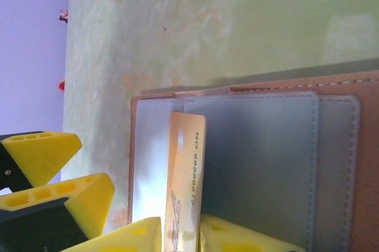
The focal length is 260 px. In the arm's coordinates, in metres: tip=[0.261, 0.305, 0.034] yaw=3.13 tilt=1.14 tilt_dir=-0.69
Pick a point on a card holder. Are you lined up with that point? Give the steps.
Card holder: at (257, 167)
Going straight down, the gripper lands at: (182, 226)
Offset right in the picture ≈ 0.020 m
Offset up in the picture ≈ 0.021 m
Picture right, in the arm's axes = (cos(yaw), sin(yaw)) = (cos(3.13), sin(3.13)) = (-1.000, 0.012)
Picture up, in the arm's axes = (-sin(yaw), cos(yaw)) = (-0.012, -1.000)
Move = offset right · picture right + offset up · picture up = 0.020 · (-1.000, 0.012) + 0.021 · (-0.012, -1.000) = (-0.020, -0.021) m
Target = tip + move = (0.261, 0.305) + (-0.020, -0.021) = (0.241, 0.284) m
Length of the move = √((-0.020)² + (-0.021)²) = 0.029 m
Lined up (within 0.02 m)? 0.029 ≥ 0.02, so no
